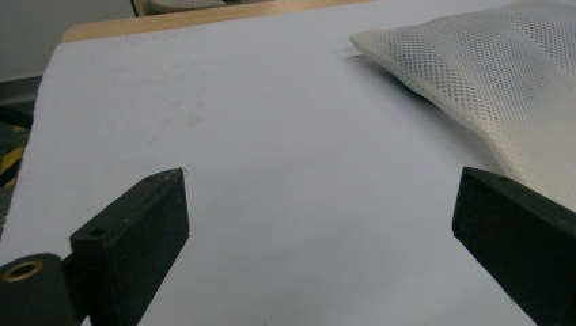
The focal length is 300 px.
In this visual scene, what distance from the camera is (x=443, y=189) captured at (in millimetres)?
200

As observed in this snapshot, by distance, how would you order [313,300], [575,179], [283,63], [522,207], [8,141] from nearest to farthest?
[522,207] → [313,300] → [575,179] → [283,63] → [8,141]

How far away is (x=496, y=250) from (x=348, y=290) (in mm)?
90

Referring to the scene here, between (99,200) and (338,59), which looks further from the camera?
(338,59)

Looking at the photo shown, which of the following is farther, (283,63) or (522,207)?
(283,63)

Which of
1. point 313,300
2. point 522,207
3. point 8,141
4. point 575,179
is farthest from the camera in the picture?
point 8,141

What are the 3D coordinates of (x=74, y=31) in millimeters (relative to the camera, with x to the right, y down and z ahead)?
(-269, -165, 368)

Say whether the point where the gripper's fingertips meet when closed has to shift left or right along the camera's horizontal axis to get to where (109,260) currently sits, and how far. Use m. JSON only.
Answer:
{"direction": "left", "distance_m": 0.046}

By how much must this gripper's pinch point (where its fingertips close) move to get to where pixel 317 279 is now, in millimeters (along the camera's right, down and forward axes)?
(6, 55, 44)

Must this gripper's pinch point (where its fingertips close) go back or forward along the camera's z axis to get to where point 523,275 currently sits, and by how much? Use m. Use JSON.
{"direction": "back", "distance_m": 0.042}

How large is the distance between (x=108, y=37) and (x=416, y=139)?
347 millimetres

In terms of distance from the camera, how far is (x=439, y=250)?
0.558ft

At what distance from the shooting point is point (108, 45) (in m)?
0.323

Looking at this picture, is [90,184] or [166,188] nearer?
[166,188]

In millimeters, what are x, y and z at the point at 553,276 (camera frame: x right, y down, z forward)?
(58, 25, 64)

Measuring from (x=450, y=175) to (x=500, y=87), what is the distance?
0.286 ft

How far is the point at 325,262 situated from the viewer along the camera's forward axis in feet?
0.538

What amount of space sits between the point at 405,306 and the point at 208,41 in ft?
1.039

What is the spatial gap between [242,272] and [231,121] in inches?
4.96

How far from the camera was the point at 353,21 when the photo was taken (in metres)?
0.374

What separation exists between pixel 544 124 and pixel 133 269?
282 millimetres

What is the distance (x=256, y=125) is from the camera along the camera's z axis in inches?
9.41

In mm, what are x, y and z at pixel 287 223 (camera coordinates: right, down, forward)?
(-1, 37, 180)

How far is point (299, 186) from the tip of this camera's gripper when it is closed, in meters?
0.086

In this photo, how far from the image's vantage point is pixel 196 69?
0.958 feet

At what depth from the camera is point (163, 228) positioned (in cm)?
8.0

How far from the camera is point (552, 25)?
0.286m
